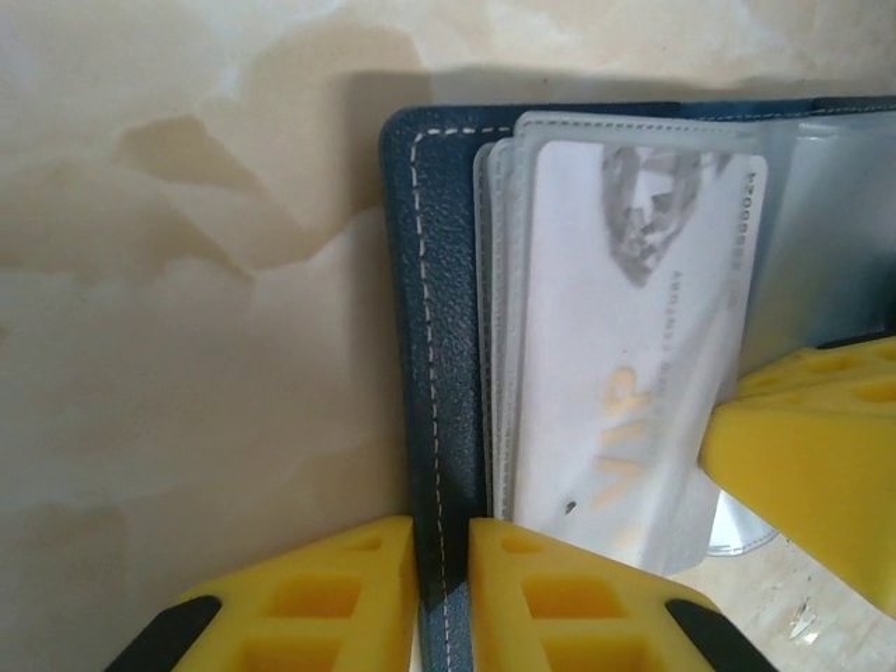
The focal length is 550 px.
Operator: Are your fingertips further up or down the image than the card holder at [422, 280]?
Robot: down
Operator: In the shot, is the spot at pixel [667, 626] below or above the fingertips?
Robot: below
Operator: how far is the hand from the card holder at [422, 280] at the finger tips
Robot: 47 millimetres
